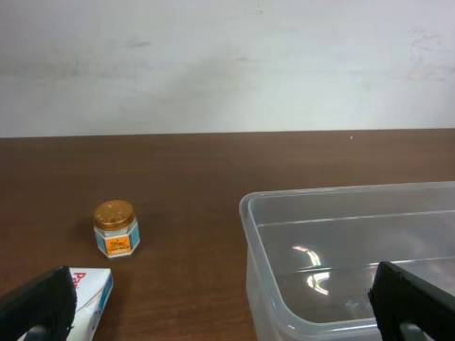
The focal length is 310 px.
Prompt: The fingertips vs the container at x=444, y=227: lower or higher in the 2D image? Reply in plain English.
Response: The fingertips are lower in the 2D image.

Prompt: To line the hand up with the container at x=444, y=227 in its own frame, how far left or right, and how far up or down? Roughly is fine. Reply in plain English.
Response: To center the container at x=444, y=227 on the tool axis, the gripper moves 9 in right and 5 in down.

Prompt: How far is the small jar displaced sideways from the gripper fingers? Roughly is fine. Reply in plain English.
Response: The side offset from the fingertips to the small jar works out to 4 in left.

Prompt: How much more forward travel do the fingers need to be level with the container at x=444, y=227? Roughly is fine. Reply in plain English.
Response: The approach-axis offset between the TCP and the container at x=444, y=227 is 8 in.

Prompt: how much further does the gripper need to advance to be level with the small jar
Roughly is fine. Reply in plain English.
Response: Depth-wise, along the approach, the small jar lies in front of the fingers by 7 in.

